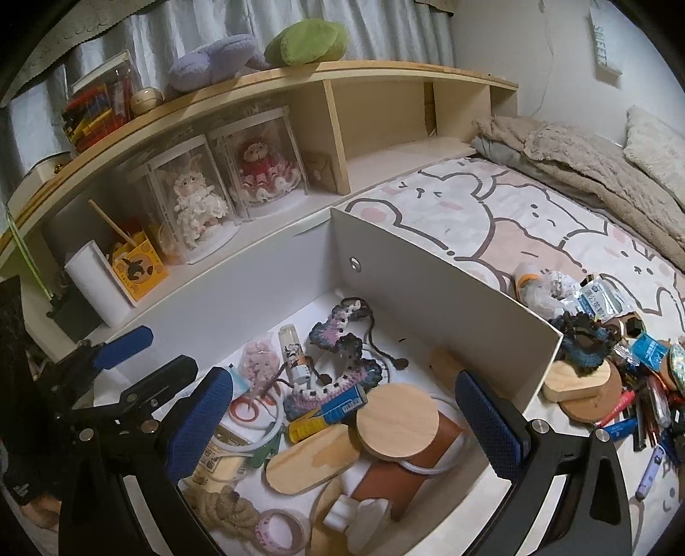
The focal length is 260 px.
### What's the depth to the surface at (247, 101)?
About 36.9 centimetres.

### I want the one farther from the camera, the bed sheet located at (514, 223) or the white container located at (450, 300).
The bed sheet.

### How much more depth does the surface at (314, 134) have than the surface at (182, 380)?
About 32.8 centimetres.

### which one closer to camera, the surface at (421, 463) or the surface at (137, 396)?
The surface at (137, 396).

